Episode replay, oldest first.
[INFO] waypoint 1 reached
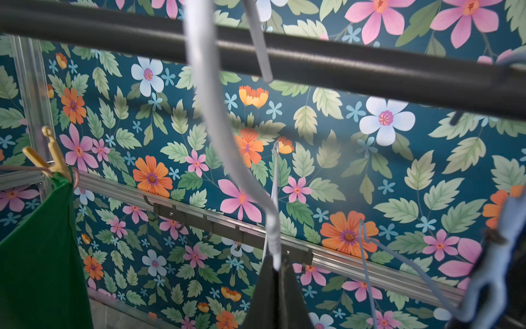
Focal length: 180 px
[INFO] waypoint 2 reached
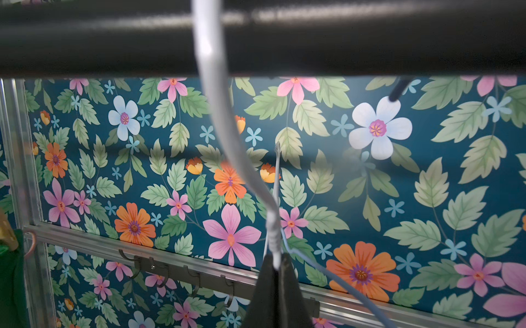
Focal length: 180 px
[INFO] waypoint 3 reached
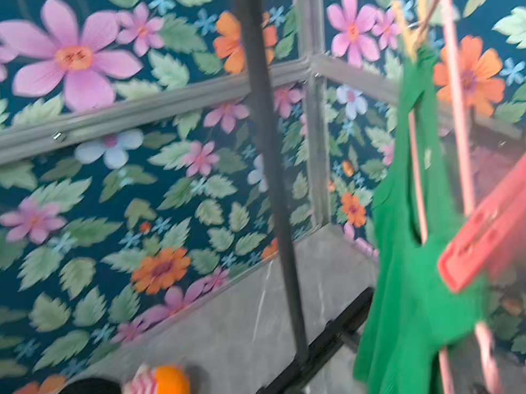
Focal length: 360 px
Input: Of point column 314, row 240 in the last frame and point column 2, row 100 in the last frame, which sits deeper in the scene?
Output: point column 314, row 240 in the last frame
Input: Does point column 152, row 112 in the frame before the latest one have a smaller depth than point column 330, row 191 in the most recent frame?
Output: yes
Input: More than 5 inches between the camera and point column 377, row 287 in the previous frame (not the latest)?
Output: yes
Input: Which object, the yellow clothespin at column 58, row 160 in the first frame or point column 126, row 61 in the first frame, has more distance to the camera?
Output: point column 126, row 61 in the first frame
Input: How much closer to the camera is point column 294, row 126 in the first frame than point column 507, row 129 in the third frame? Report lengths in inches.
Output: 2.9 inches
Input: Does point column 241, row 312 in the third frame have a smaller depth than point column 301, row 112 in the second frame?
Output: no
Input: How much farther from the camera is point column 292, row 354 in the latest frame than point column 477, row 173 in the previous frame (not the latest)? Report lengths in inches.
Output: 17.3 inches
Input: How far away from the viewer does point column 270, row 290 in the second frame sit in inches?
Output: 2.5 inches
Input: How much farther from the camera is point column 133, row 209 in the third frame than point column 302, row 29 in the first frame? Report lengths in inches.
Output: 16.0 inches
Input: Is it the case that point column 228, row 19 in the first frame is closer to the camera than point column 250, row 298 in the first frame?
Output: no
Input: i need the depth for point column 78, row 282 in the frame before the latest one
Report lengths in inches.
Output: 20.3 inches
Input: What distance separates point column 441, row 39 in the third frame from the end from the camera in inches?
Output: 11.0 inches
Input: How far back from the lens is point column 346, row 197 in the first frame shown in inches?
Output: 14.5 inches
